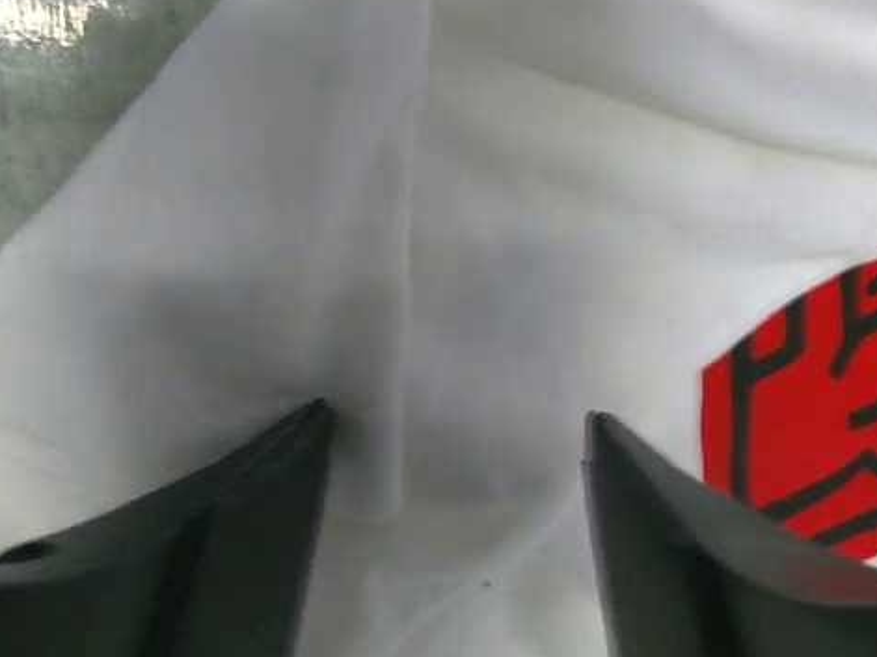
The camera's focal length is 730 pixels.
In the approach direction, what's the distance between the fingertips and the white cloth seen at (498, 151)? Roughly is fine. 5 cm
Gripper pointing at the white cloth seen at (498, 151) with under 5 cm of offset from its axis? yes
